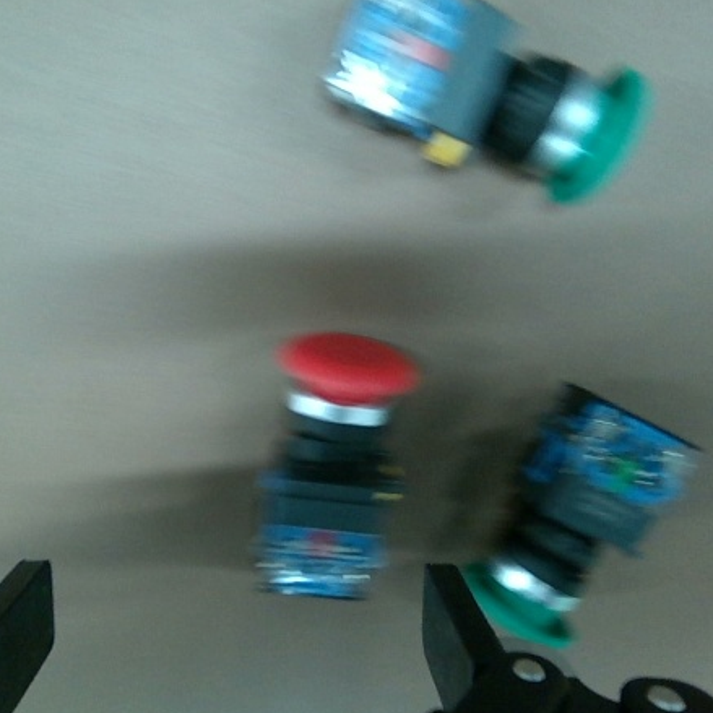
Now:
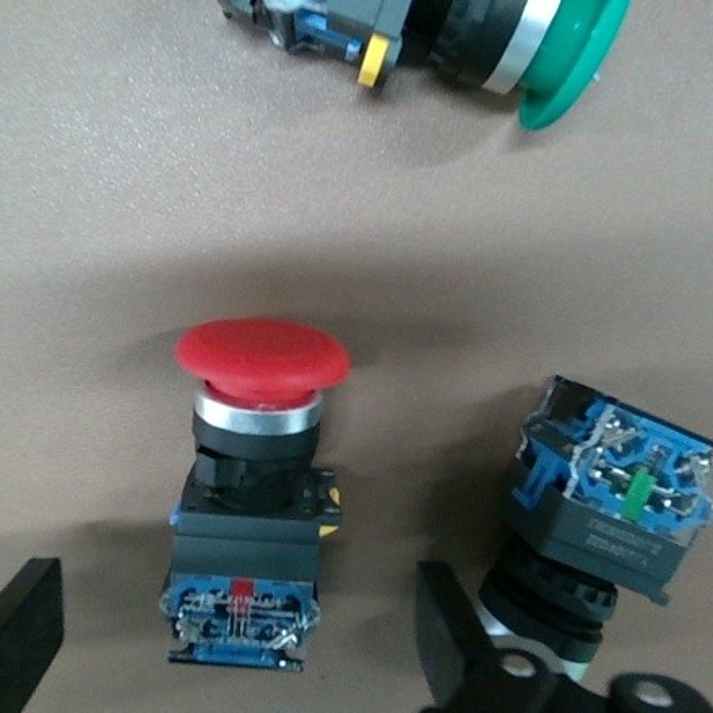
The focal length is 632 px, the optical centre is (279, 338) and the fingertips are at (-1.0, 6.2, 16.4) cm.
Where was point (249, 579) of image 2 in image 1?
[328, 530]
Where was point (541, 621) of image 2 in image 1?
[541, 564]
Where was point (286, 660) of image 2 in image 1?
[353, 592]
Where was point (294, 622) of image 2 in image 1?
[364, 564]
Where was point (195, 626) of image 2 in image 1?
[280, 564]
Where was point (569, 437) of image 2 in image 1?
[572, 429]
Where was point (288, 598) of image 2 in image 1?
[359, 546]
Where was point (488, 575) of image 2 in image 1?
[502, 529]
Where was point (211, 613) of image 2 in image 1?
[295, 554]
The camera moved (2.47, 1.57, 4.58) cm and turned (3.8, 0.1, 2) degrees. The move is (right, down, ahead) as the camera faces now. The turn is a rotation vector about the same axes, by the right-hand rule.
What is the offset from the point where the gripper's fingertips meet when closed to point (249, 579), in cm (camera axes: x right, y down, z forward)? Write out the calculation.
Match in image 1: (328, 530)
Lens distortion: small
Without the rotation = (328, 530) rotated by (-3.8, -0.1, -2) degrees = (336, 575)
Parallax in x = 336 - 249 = 87 px
Pixels from centre = 336 - 279 = 57 px
Depth = (focal length * move right - pixels from centre * move ahead) / parallax = (632 * 2.47 - 57 * 4.58) / 87 = (1561.04 - 261.06) / 87 = 1299.98 / 87 = 14.9 cm
Right of the camera = (x - centre x) * depth / focal length = (249 - 279) * 14.9 / 632 = -0.7 cm
Down from the camera = (y - centre y) * depth / focal length = (579 - 338) * 14.9 / 632 = 5.7 cm
From the fingertips = (right, down, depth) - fingertips = (-0.7, 5.7, 14.9) - (-1.0, 6.2, 16.4) = (0.3, -0.5, -1.5) cm
Would closing now pinch that exact spot? yes
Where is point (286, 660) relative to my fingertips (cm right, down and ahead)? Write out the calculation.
Match in image 1: (353, 592)
Lens distortion: small
Without the rotation = (353, 592) rotated by (-3.8, -0.1, -2) degrees = (364, 639)
Parallax in x = 364 - 286 = 78 px
Pixels from centre = 364 - 279 = 85 px
Depth = (focal length * move right - pixels from centre * move ahead) / parallax = (632 * 2.47 - 85 * 4.58) / 78 = (1561.04 - 389.3) / 78 = 1171.74 / 78 = 15.0 cm
Right of the camera = (x - centre x) * depth / focal length = (286 - 279) * 15.0 / 632 = 0.2 cm
Down from the camera = (y - centre y) * depth / focal length = (660 - 338) * 15.0 / 632 = 7.6 cm
From the fingertips = (right, down, depth) - fingertips = (0.2, 7.6, 15.0) - (-1.0, 6.2, 16.4) = (1.2, 1.4, -1.4) cm
Would closing now pinch that exact spot? maybe
